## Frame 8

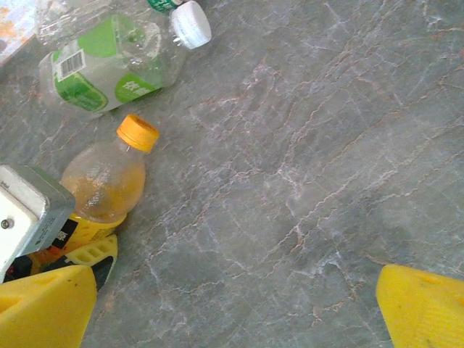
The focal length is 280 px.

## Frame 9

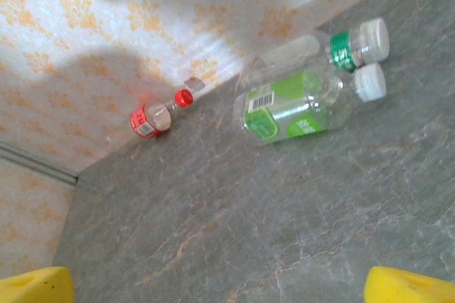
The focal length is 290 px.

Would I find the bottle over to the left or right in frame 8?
left
